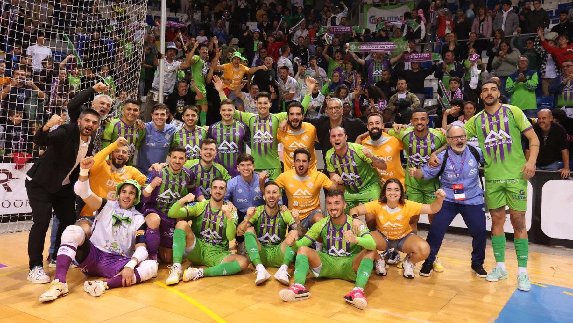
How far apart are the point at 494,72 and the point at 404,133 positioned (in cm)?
701

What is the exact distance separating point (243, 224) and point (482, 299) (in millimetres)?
3097

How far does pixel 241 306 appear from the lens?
4.68 meters

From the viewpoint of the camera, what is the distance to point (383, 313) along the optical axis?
4.61 metres

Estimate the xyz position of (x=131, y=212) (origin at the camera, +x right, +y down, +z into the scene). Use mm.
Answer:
(-2007, 657, 5652)

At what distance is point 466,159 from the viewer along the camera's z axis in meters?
6.04

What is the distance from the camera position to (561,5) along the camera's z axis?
14.4 metres

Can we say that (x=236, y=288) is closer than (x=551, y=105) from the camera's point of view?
Yes

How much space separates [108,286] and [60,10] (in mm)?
7002

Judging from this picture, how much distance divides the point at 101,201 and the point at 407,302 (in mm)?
3863

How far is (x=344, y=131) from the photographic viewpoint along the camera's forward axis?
6.35 m

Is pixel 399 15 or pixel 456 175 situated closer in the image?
pixel 456 175

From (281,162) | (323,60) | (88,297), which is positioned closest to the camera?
(88,297)

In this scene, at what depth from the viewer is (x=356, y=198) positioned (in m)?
6.48

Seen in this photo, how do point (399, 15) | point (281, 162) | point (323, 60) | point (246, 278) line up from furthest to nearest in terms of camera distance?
point (399, 15)
point (323, 60)
point (281, 162)
point (246, 278)

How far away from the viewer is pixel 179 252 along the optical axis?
567 cm

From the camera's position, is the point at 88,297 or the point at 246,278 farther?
the point at 246,278

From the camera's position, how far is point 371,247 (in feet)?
16.9

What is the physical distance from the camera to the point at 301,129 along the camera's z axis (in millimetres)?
6926

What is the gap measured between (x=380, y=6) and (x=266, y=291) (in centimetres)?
1550

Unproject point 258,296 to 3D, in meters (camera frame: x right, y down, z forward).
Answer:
(-0.33, 1.56, 5.05)

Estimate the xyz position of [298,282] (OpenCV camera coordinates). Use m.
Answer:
(0.14, 1.40, 5.08)

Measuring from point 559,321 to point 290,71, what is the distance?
961cm
